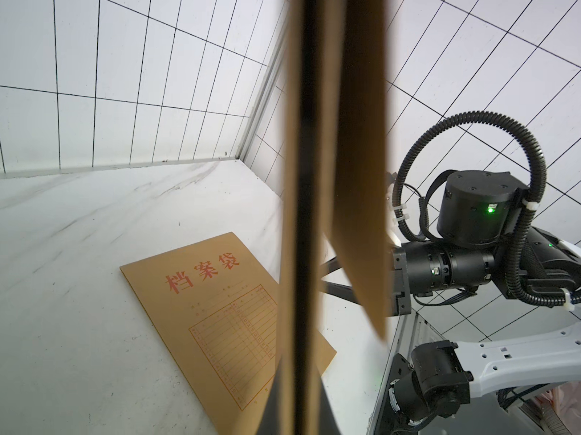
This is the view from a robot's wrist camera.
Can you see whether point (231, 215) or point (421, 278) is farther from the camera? point (231, 215)
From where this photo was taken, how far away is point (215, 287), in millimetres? 450
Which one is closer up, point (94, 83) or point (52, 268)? point (52, 268)
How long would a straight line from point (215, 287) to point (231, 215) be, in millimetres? 216
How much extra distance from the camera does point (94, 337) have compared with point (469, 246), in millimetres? 50
